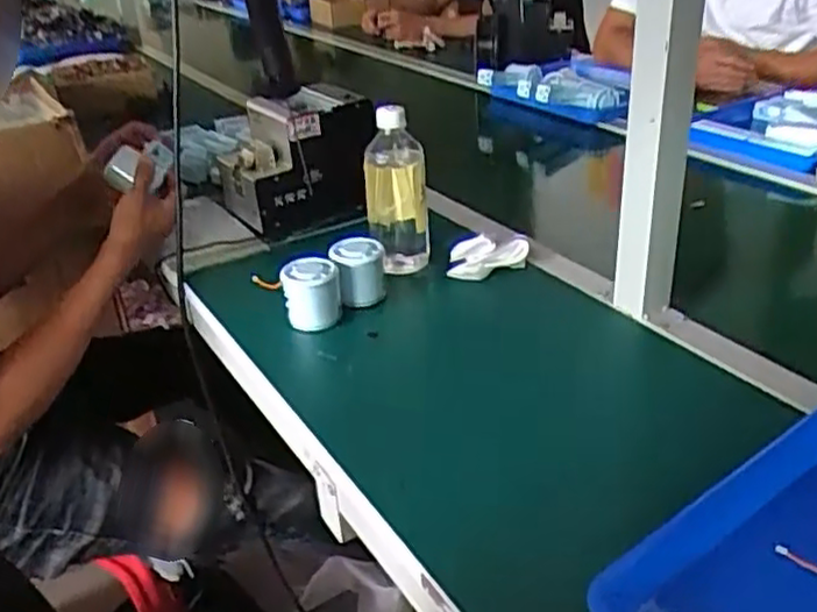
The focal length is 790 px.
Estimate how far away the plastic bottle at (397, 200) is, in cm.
90.4
